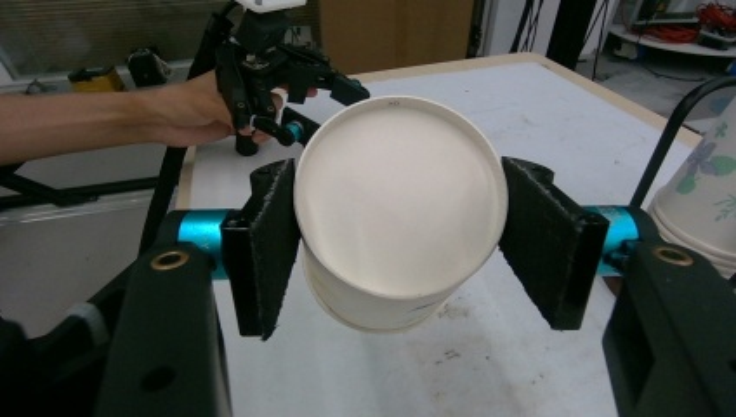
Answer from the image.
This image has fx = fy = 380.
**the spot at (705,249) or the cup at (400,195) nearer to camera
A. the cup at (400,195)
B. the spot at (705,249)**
A

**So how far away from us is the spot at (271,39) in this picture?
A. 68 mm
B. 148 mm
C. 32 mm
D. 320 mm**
D

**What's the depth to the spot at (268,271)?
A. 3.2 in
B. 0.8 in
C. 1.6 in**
A

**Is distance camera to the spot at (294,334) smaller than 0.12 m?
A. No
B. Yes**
A

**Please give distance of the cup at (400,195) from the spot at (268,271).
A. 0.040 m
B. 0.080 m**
A

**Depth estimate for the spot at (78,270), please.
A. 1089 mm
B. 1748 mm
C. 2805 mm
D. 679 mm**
A

